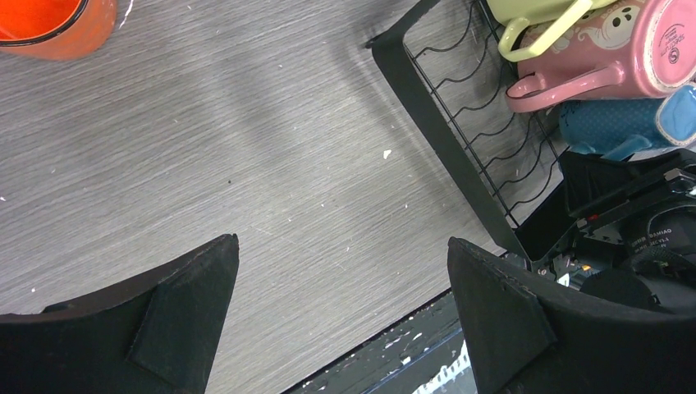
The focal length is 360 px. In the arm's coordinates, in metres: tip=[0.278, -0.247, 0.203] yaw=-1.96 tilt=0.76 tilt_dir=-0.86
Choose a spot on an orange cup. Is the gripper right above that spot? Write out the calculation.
Orange cup: at (68, 33)
Spot straight below the gripper: (262, 180)
Offset right in the image ≈ -0.109 m
Offset up in the image ≈ 0.096 m
Image right, in the arm's axes = (cos(yaw), sin(yaw)) = (cos(-1.96), sin(-1.96)) = (-0.379, -0.925)
Image up, in the arm's axes = (-sin(yaw), cos(yaw)) = (0.925, -0.379)
Move = offset right × image right + offset up × image up = -0.109 × (-0.379, -0.925) + 0.096 × (0.925, -0.379) = (0.130, 0.064) m
Target = tip + move = (0.278, -0.247) + (0.130, 0.064) = (0.408, -0.183) m
Length of the move = √(0.130² + 0.064²) = 0.145 m
Lined up (within 0.02 m)? 0.145 ≥ 0.02, so no
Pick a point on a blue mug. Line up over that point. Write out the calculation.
Blue mug: at (612, 129)
Spot straight below the gripper: (262, 180)
Offset right in the image ≈ 0.328 m
Offset up in the image ≈ 0.044 m
Image right, in the arm's axes = (cos(yaw), sin(yaw)) = (cos(-1.96), sin(-1.96)) = (-0.379, -0.925)
Image up, in the arm's axes = (-sin(yaw), cos(yaw)) = (0.925, -0.379)
Move = offset right × image right + offset up × image up = 0.328 × (-0.379, -0.925) + 0.044 × (0.925, -0.379) = (-0.084, -0.320) m
Target = tip + move = (0.278, -0.247) + (-0.084, -0.320) = (0.194, -0.567) m
Length of the move = √((-0.084)² + (-0.320)²) = 0.331 m
Lined up already (within 0.02 m)? 0.331 ≥ 0.02, so no
